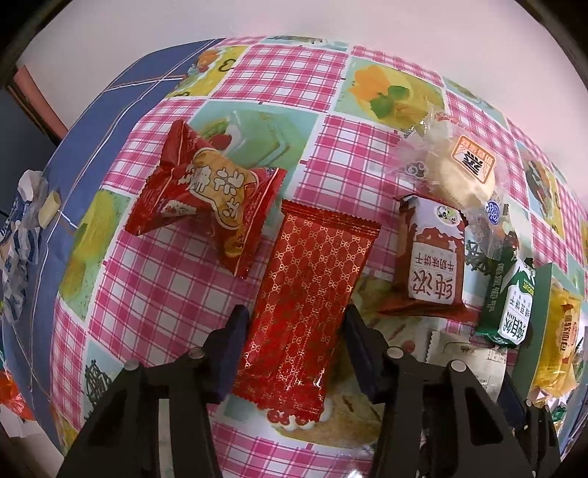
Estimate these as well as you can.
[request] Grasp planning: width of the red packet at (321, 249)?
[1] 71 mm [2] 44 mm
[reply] 2
